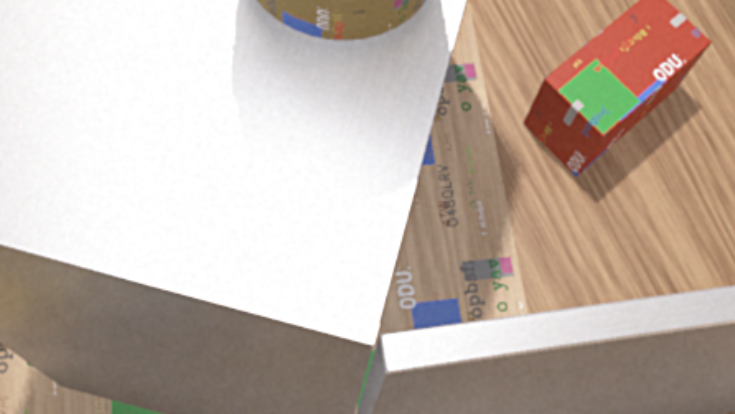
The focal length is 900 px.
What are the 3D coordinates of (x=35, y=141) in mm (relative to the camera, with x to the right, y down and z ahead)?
(-118, -23, 329)

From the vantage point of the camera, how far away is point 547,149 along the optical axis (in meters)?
0.75

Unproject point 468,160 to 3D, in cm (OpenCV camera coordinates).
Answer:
(8.4, -3.8, 73.7)

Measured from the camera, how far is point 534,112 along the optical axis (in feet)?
2.38

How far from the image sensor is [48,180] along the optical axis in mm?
324

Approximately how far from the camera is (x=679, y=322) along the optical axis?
1.040 feet

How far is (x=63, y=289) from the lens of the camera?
1.160 ft

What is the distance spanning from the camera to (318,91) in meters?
0.34

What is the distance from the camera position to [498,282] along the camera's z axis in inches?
27.50

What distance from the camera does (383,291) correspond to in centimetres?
31.5

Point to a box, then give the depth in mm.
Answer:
(615, 81), 687 mm
